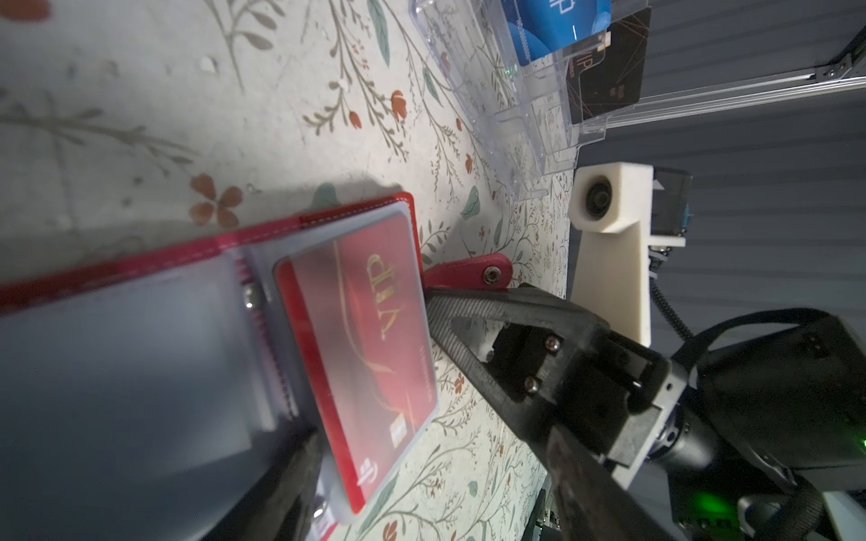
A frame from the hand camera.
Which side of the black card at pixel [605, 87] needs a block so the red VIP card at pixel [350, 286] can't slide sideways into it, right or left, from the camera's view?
left
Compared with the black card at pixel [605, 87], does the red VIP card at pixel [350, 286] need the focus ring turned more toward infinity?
no
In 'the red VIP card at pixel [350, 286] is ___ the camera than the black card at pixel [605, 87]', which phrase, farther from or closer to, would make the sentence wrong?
farther from
